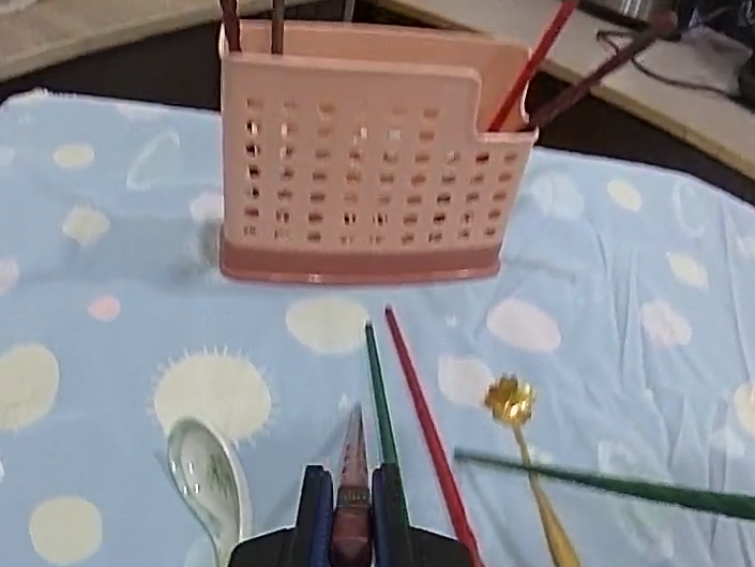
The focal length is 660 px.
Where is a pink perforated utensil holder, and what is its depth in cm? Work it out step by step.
Position in the image: (361, 175)
Edges: (221, 150), (528, 158)
Size in pixels = sqrt((528 - 221)^2 + (158 - 150)^2) = 307 px
Real size: about 18.0 cm
Depth = focal length * real size / size in pixels = 660 * 18.0 / 307 = 38.7 cm
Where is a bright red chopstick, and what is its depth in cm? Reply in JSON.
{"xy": [428, 424], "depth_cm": 33.4}
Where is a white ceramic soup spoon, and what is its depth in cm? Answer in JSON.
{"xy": [208, 482], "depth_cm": 29.3}
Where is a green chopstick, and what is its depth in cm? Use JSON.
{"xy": [379, 389], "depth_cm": 34.9}
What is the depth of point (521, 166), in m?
0.387
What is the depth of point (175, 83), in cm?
68.0
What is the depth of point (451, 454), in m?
0.324
